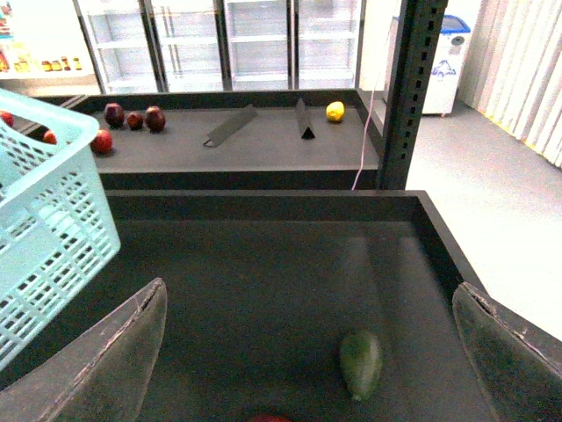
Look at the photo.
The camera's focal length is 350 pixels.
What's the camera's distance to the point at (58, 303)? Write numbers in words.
Thirty-nine centimetres

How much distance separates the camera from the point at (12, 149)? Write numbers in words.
Forty-five centimetres

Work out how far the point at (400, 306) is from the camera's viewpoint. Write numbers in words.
Fifty-nine centimetres

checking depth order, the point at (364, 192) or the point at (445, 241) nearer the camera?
The point at (445, 241)

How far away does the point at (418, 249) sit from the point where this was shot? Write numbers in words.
Seventy-two centimetres

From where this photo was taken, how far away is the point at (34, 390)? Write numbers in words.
Six centimetres

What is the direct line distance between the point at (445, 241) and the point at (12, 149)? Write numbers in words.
Sixty-nine centimetres

